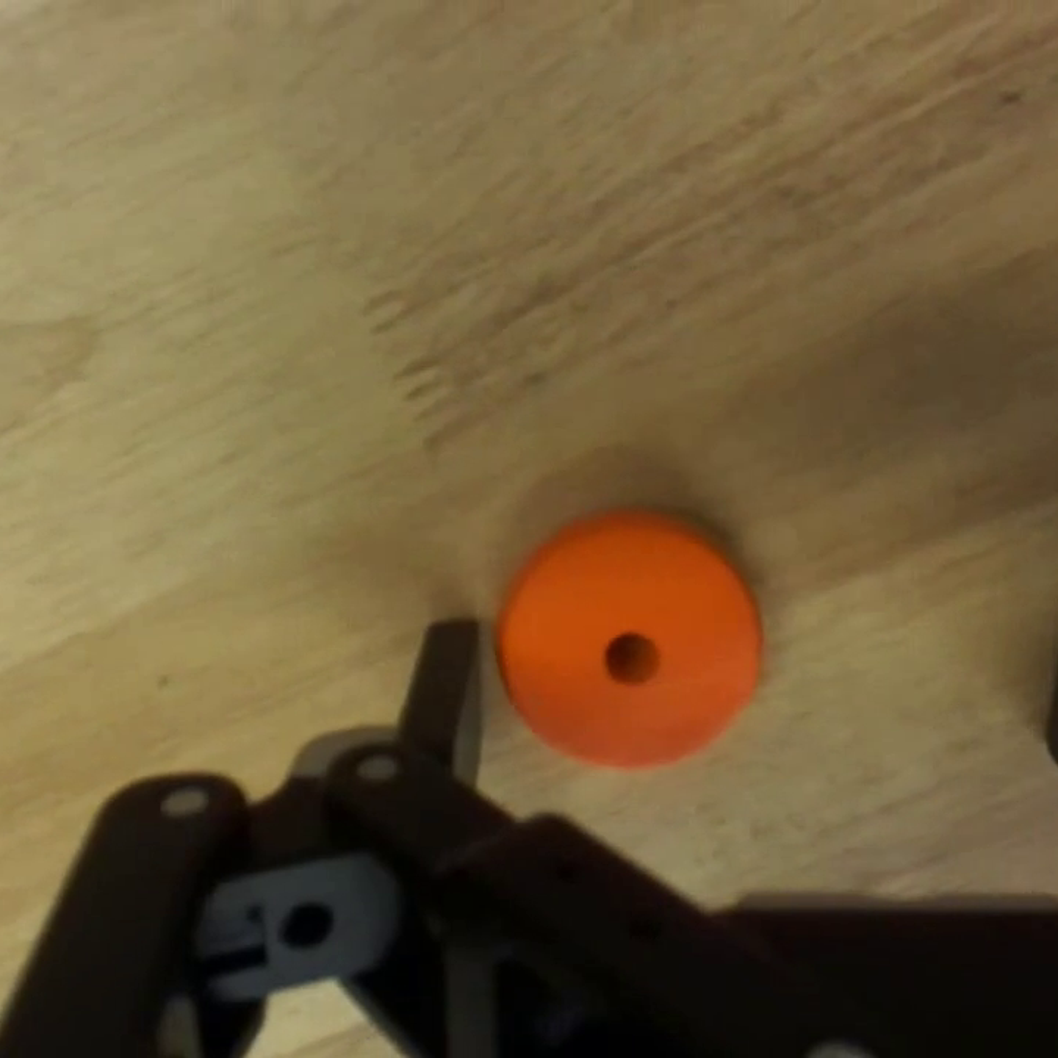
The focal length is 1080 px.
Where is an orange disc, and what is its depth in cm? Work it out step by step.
Pixel: (629, 637)
Opposite edges: (537, 551), (719, 734)
Size in pixels = √((719 − 537)² + (734 − 551)²) = 258 px
True size ≈ 3.6 cm
Depth = focal length × true size ÷ size in pixels = 1080 × 3.6 ÷ 258 = 15.1 cm
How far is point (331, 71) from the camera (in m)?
0.136
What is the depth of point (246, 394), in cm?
14.7
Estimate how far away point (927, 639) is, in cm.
15.7
